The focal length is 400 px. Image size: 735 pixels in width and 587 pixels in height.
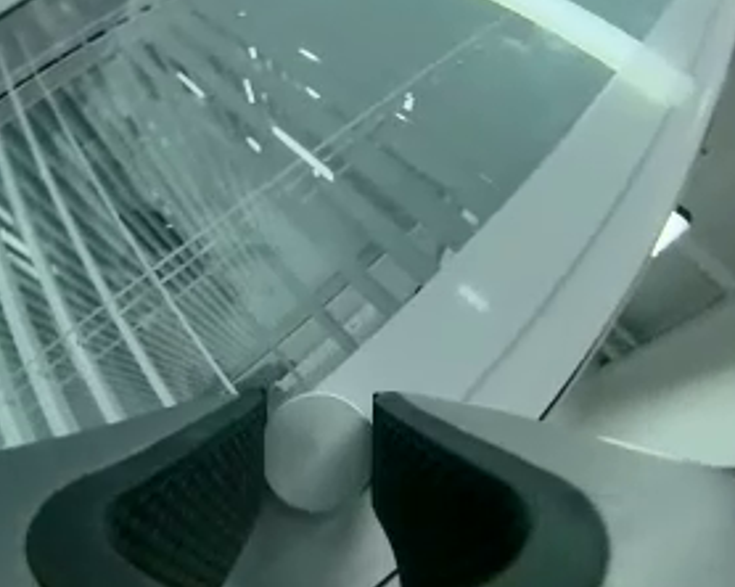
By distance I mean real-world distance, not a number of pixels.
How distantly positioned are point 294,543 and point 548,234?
133 mm

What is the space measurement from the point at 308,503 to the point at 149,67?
246mm

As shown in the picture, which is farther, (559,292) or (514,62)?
(514,62)

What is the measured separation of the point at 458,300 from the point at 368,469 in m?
0.058

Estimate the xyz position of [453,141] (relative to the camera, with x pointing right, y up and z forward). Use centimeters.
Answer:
(4.1, 6.8, 17.4)

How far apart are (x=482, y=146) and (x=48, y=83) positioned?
28.0 cm

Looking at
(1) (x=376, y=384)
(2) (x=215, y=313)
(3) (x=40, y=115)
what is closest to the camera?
(1) (x=376, y=384)

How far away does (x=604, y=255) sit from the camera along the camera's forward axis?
136 millimetres

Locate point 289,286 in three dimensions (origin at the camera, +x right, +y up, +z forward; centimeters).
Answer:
(-3.0, 0.2, 15.2)

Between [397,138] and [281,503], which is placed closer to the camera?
[281,503]

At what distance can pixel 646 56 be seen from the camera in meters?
0.176

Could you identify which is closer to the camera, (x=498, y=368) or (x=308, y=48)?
(x=498, y=368)

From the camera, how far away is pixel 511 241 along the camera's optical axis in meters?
0.136

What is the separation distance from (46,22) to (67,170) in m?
0.179

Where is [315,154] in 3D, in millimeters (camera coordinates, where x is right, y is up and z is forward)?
(-23, 63, 174)

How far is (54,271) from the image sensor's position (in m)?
0.157

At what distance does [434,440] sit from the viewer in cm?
8.9

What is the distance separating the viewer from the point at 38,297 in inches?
5.97

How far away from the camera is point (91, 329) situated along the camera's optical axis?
0.494ft

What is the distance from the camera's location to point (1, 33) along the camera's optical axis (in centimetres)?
20.4

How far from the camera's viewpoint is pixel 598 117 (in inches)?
6.22

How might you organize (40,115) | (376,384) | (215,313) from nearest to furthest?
(376,384) → (215,313) → (40,115)

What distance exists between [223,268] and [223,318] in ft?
0.070
